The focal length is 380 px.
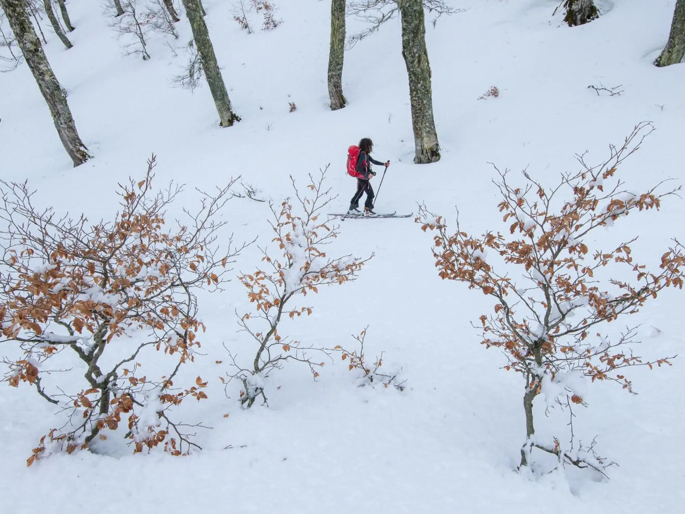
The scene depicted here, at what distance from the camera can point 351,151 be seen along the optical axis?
805 centimetres

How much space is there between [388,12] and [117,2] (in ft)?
51.4

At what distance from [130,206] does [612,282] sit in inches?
166

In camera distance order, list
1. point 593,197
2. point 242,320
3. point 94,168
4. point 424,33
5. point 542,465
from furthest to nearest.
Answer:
point 94,168, point 424,33, point 242,320, point 542,465, point 593,197

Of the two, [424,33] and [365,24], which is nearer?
[424,33]

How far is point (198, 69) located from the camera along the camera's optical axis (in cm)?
1309

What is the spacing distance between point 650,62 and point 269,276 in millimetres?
11955

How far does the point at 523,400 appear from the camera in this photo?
4.14 meters

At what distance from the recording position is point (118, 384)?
15.7ft

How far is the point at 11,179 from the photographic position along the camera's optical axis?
12.6 m

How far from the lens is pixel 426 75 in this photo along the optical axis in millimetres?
8874

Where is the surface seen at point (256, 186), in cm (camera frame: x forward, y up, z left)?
(1033, 189, 231)

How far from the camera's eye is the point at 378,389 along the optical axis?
14.3ft

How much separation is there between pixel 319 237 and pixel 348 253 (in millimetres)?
775

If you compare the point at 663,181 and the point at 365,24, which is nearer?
the point at 663,181

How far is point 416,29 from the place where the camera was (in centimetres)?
839

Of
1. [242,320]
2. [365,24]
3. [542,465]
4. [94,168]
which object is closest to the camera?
[542,465]

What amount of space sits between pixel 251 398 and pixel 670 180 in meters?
8.86

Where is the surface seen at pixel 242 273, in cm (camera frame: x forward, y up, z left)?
(695, -29, 180)

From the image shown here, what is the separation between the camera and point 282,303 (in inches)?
151

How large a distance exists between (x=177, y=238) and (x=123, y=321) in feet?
3.05

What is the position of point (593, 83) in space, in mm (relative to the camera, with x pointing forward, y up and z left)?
(10035, 4637, -6734)
